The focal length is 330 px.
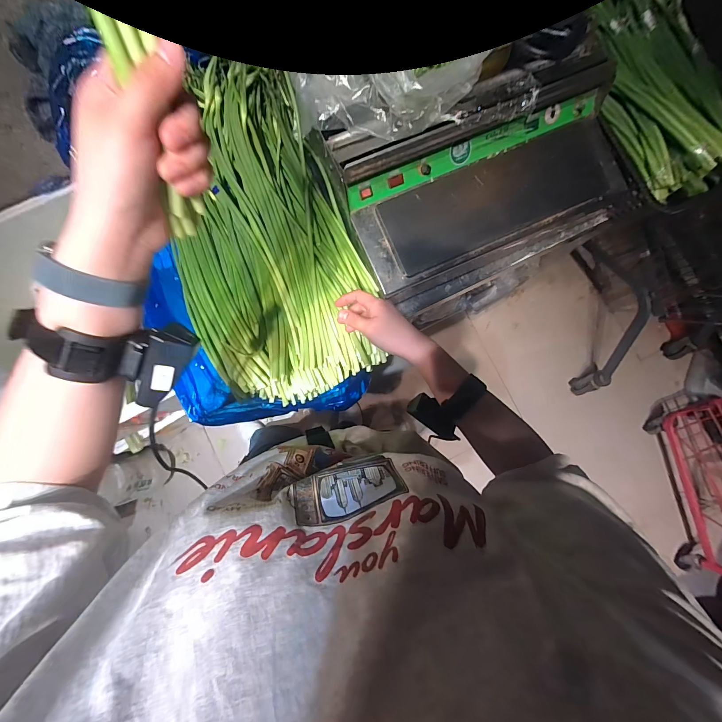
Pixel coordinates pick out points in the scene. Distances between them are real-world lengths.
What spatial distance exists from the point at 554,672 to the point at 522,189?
1.895ft

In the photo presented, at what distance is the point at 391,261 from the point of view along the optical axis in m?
0.528

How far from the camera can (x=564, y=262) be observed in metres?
1.340

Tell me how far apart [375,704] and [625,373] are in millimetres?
1656

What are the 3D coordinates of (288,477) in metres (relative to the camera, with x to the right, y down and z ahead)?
(-0.069, 0.110, 0.316)

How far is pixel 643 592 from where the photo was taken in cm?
21.1

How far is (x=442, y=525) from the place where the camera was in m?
0.224

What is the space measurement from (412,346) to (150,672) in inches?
13.45

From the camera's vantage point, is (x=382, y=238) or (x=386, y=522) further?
(x=382, y=238)

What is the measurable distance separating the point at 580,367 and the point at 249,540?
1.589 meters

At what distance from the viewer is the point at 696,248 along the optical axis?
1.080 m

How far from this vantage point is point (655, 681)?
0.164 m

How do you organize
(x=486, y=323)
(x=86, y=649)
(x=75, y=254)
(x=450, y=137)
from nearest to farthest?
(x=86, y=649)
(x=75, y=254)
(x=450, y=137)
(x=486, y=323)

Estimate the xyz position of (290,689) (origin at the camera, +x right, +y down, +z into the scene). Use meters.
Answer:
(-0.030, 0.140, 0.142)

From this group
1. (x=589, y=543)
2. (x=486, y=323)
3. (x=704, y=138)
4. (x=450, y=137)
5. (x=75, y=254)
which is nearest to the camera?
(x=75, y=254)

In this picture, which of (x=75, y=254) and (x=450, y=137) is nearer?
(x=75, y=254)

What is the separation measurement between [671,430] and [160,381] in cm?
170.3

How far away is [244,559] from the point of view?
19.5 cm

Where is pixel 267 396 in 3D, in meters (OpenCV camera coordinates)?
(-0.162, 0.062, 0.580)

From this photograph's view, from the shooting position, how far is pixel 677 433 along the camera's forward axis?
1.306 metres

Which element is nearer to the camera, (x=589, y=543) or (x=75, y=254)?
(x=75, y=254)

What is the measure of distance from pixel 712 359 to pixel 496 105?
1552mm

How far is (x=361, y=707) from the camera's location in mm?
133
